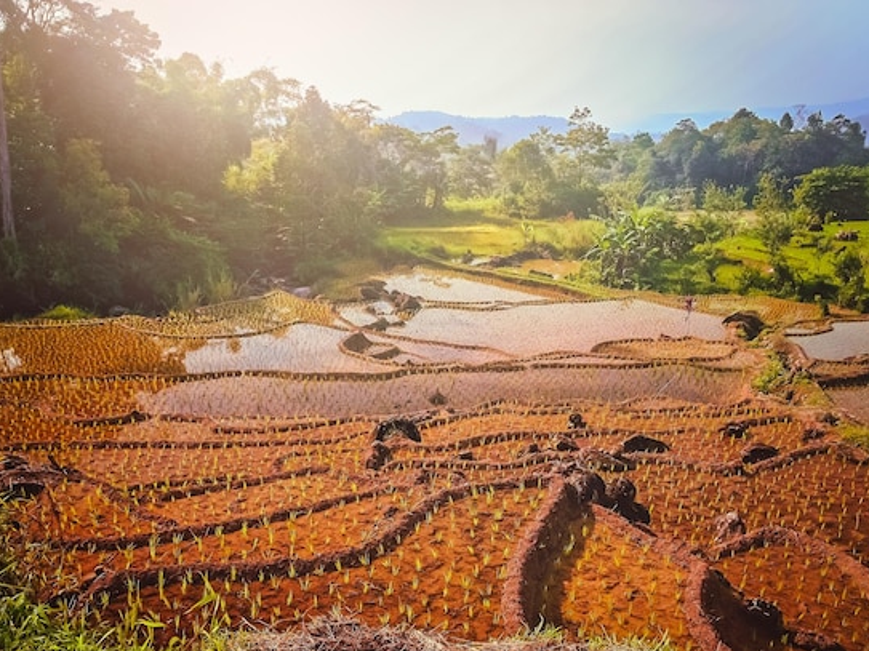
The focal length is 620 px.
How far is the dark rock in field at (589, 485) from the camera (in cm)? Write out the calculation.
Edge pixels: (569, 483), (605, 483)
True size ≈ 28.2 cm
Size in pixels = 605 - 569 = 36 px
Distance = focal length × true size / size in pixels = 620 × 28.2 / 36 = 485.7 cm
